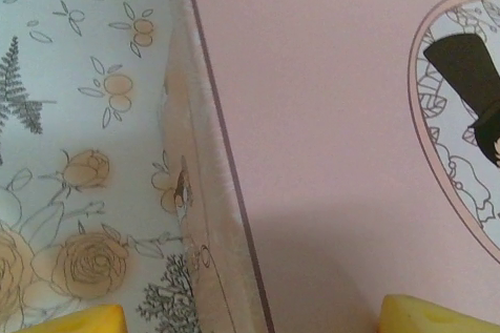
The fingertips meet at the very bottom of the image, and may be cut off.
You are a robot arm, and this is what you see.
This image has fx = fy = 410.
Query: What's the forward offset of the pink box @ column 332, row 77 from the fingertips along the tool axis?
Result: 0.060 m
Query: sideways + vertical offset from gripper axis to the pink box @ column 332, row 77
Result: right: 0.026 m, then up: 0.043 m
